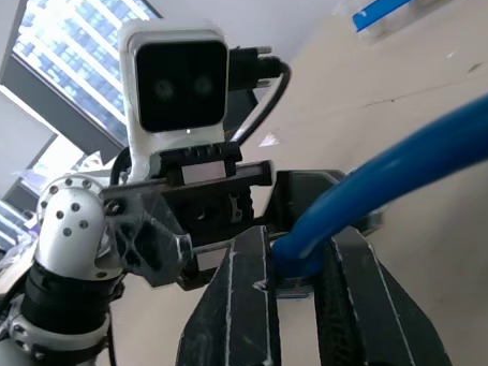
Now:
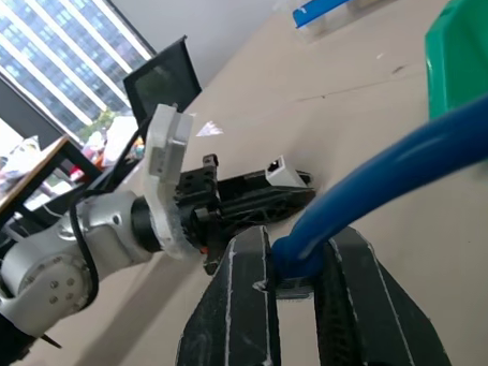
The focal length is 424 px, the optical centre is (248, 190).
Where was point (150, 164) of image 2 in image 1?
moved
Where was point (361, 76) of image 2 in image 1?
[434, 77]
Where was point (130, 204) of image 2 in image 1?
moved
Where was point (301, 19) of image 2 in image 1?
[362, 23]
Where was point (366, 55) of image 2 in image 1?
[436, 54]
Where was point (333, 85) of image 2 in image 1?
[402, 87]
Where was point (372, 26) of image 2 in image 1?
[439, 23]
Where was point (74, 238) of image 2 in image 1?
moved
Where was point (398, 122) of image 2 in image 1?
hidden
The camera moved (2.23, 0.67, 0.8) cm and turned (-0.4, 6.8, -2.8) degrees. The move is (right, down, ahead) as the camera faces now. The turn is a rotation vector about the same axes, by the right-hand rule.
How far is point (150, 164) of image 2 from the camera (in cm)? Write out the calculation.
Match in image 1: it moved, so can't triangulate
Depth by eye ≈ 28.8 cm
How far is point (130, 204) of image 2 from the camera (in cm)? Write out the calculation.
Match in image 1: it moved, so can't triangulate
Depth by eye ≈ 33.0 cm
